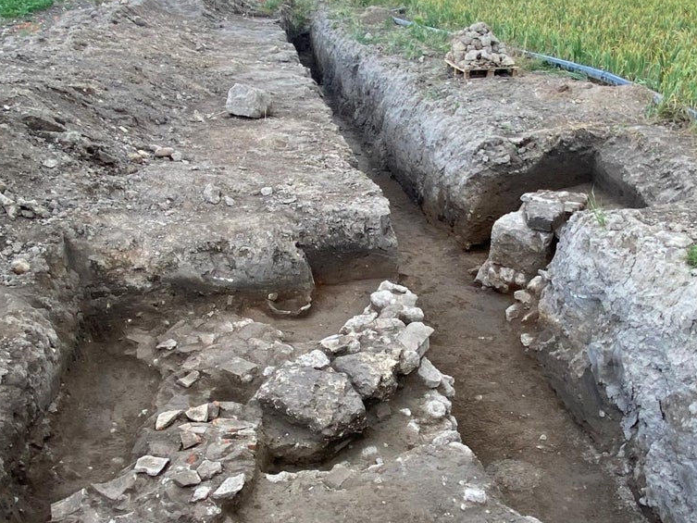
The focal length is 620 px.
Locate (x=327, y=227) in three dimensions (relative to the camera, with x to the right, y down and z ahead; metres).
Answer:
(-0.17, -0.30, 5.47)

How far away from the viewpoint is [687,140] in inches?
224

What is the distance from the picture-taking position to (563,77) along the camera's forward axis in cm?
795

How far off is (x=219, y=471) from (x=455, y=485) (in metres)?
1.27

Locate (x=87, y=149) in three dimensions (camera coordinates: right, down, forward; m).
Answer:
(-2.39, -1.03, 6.04)

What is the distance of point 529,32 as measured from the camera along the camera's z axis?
9123mm

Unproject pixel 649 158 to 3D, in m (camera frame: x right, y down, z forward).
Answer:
(2.85, -0.97, 5.64)

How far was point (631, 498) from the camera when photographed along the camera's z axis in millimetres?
3823

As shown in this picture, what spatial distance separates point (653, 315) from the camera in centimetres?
381

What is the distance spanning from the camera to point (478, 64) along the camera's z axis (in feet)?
26.9

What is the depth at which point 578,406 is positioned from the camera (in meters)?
4.55

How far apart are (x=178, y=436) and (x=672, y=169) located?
457cm

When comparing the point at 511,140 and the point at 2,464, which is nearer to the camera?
the point at 2,464

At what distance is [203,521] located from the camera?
3.14 metres

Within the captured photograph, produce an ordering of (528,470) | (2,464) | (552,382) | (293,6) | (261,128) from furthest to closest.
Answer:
(293,6), (261,128), (552,382), (528,470), (2,464)

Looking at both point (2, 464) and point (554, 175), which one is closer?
point (2, 464)

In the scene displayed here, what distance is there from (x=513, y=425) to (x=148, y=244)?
3.13 m

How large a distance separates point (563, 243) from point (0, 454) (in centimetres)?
415

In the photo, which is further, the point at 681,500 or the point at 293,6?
the point at 293,6

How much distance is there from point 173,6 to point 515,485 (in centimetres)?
1273

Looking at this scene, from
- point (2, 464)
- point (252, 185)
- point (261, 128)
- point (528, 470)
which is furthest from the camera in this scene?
point (261, 128)

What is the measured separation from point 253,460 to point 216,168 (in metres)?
3.51

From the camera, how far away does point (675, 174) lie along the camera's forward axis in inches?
206
